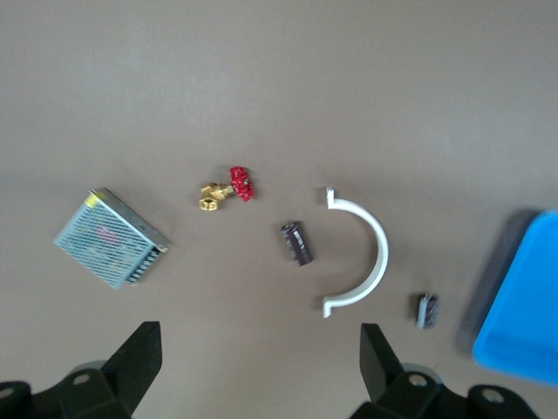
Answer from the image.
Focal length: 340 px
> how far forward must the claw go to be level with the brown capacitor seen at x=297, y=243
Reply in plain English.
Looking down the gripper's axis, the fingertips are behind the brown capacitor seen at x=297, y=243 by 333 mm.
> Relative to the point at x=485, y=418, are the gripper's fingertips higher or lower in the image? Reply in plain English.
In the image, the gripper's fingertips appear higher than the point at x=485, y=418.
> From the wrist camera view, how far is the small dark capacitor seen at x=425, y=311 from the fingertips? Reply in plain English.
Right now, the small dark capacitor seen at x=425, y=311 is 431 mm from the gripper tips.
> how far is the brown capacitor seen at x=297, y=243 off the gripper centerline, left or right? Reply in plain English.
The lateral shift required before the jaws line up with the brown capacitor seen at x=297, y=243 is 33 mm right.
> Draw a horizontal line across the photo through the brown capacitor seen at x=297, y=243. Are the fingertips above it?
No.
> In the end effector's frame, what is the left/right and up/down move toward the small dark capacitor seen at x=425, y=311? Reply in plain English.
The alignment correction needed for the small dark capacitor seen at x=425, y=311 in the gripper frame is 231 mm right and 119 mm down.
